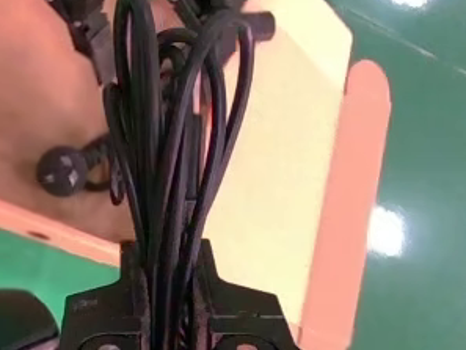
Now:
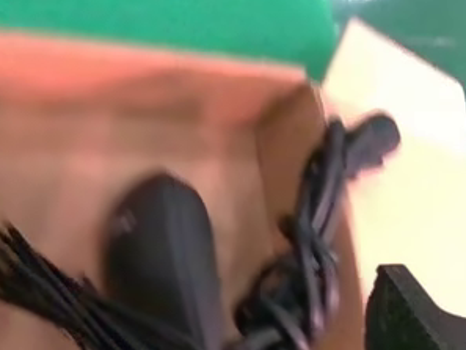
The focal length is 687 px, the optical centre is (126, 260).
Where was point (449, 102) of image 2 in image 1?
[337, 42]
